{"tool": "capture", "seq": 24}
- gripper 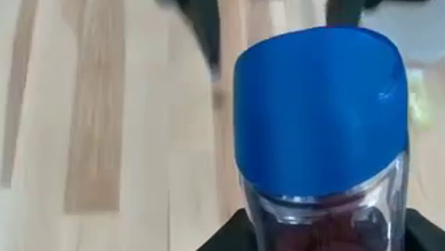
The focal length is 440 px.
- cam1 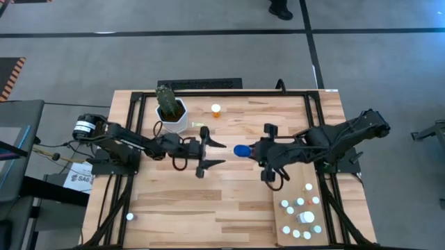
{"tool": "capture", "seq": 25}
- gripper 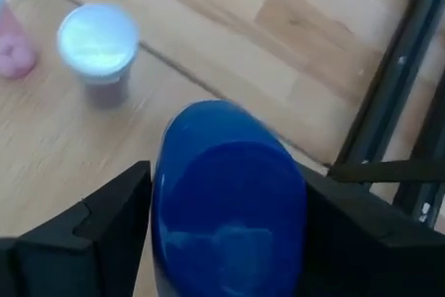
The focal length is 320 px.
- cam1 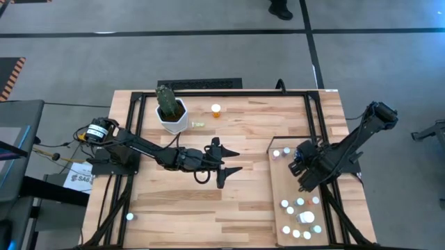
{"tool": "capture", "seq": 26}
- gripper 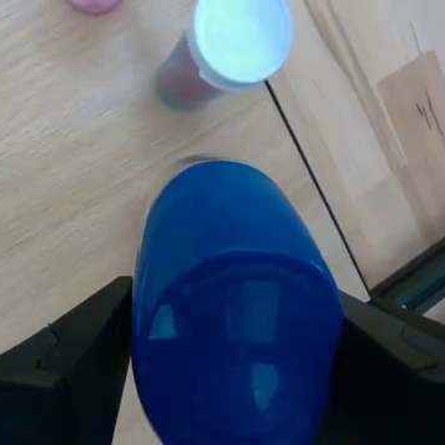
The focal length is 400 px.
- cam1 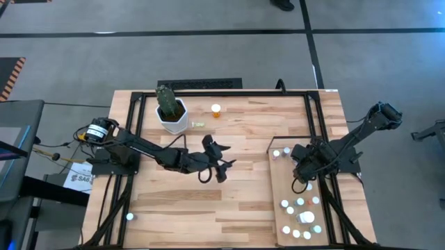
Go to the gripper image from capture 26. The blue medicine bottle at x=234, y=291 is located 3.9 cm from the end effector's fingertips.
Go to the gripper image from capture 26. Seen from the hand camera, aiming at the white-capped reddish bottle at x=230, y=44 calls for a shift up.
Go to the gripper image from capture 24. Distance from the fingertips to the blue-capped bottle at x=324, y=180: 3.3 cm.
